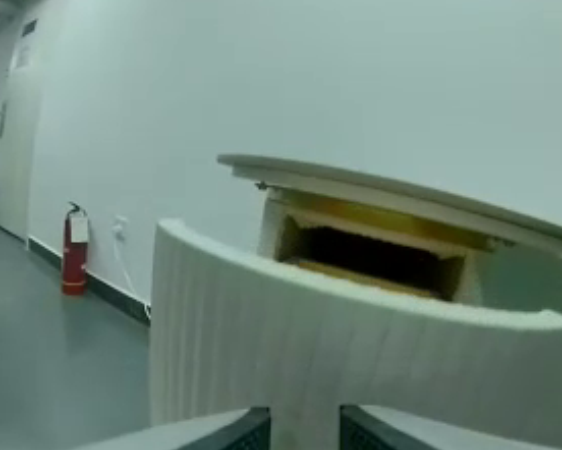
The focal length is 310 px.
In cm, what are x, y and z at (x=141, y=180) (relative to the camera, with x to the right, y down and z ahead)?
(-63.9, -21.2, 137.2)

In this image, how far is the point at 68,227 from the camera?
1475 mm

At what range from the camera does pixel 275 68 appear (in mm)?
1039

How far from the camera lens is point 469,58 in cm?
74.8

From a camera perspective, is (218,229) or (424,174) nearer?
(424,174)

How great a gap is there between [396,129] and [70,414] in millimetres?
1365

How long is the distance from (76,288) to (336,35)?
5.662 ft

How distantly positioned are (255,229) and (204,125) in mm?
468

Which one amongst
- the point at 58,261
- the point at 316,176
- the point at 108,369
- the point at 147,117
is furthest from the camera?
the point at 58,261

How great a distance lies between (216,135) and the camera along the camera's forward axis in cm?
116.0

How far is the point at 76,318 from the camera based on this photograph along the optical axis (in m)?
1.33

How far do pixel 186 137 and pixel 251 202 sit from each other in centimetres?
42.3

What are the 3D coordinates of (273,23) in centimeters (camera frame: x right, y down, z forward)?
(-3.8, -74.1, 104.3)

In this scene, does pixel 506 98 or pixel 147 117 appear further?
pixel 147 117

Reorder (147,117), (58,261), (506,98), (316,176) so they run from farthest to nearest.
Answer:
(58,261) → (147,117) → (506,98) → (316,176)

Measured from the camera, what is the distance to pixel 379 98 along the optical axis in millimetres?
876

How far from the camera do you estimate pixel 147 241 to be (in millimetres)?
1362

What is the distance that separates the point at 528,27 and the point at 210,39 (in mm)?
1129

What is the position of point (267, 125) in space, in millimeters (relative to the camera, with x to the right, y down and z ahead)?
(-49, -347, 1056)

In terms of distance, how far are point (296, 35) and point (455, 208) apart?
99.7 centimetres

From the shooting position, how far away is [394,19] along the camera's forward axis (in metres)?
0.84

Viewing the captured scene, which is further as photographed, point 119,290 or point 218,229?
point 119,290

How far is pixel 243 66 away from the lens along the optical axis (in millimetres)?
1103
